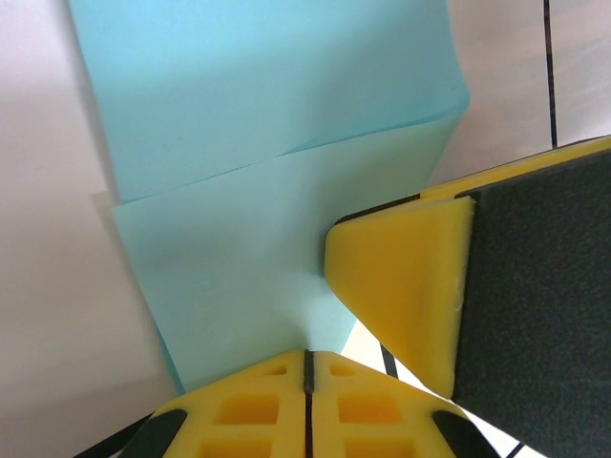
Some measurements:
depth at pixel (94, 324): 7.0 centimetres
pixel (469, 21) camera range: 11.2 centimetres
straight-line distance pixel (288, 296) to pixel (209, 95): 4.8 centimetres
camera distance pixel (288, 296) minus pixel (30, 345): 2.6 centimetres
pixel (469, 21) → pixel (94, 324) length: 12.7 centimetres
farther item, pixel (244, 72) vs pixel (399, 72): pixel (399, 72)
